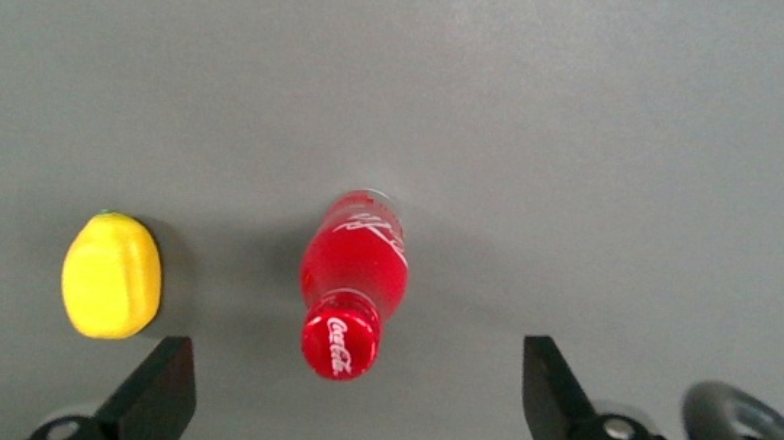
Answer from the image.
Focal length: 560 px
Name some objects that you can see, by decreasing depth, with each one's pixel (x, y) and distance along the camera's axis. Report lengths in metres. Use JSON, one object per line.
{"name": "yellow plastic object", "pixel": [111, 272], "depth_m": 0.329}
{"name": "red coca-cola bottle", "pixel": [353, 276], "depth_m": 0.223}

